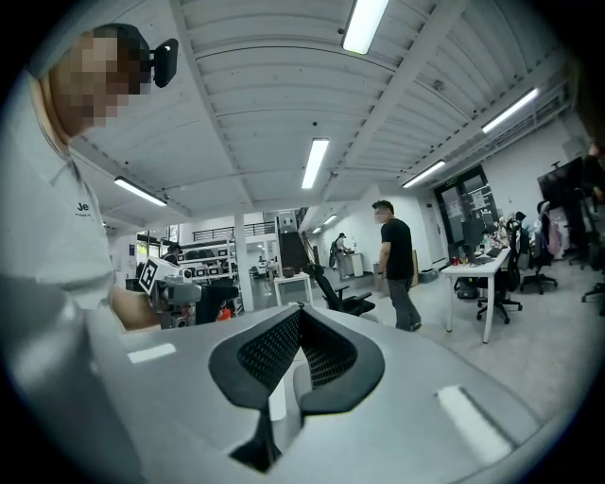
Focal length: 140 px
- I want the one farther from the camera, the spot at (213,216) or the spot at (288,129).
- The spot at (213,216)
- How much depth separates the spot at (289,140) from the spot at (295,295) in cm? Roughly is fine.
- 211 cm
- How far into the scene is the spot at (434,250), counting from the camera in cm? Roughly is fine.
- 345 cm
